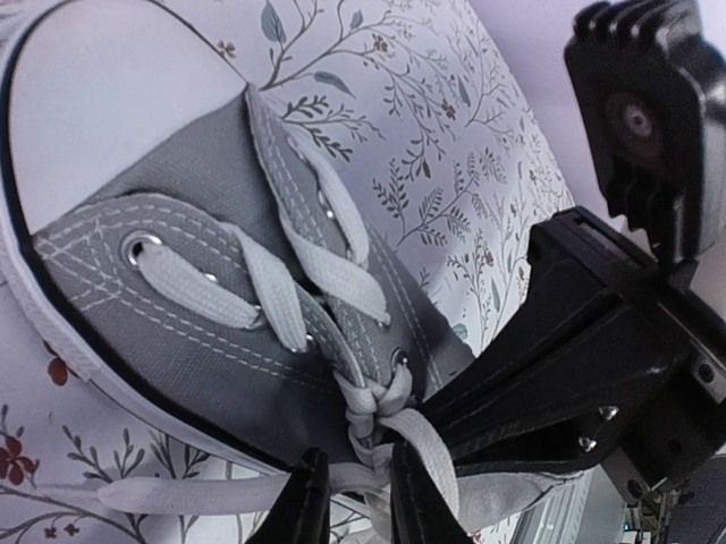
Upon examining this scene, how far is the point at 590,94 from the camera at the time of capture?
6.6cm

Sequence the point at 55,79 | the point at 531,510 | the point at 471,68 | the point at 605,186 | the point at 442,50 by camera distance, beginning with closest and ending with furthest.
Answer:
the point at 55,79 → the point at 605,186 → the point at 531,510 → the point at 442,50 → the point at 471,68

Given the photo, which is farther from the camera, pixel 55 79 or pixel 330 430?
pixel 330 430

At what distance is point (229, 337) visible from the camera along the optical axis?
8.8 cm

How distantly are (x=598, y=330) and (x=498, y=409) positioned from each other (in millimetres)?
35

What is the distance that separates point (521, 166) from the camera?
0.359 metres

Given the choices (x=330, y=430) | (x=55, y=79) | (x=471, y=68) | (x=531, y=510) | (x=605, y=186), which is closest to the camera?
(x=55, y=79)

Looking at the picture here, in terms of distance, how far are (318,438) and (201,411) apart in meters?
0.035

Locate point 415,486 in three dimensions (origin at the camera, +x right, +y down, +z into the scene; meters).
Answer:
(0.012, 0.046, 0.072)

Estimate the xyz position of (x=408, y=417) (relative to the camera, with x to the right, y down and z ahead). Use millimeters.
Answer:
(13, 40, 96)

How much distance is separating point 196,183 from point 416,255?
0.141m

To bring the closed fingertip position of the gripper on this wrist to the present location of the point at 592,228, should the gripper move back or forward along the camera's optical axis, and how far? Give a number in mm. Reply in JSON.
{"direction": "forward", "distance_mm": 28}

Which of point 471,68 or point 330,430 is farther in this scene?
point 471,68

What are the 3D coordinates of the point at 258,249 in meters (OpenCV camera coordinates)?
(-0.022, -0.004, 0.081)

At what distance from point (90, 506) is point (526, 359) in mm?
129

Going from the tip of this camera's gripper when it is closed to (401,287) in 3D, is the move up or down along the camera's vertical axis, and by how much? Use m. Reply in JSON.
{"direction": "up", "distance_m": 0.046}

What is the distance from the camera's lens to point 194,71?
3.17 inches

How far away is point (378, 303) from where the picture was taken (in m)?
0.099

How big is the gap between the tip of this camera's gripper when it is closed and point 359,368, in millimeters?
26

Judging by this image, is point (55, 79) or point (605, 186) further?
point (605, 186)

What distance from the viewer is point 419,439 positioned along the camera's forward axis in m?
0.090

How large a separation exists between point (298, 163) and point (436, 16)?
32.4cm

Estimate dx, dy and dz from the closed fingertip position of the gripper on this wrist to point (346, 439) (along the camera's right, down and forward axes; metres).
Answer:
(-0.004, -0.001, 0.014)

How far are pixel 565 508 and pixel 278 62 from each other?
43.4cm

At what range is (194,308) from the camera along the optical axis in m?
0.081

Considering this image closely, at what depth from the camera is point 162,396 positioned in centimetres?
7.9

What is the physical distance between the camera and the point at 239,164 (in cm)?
8.3
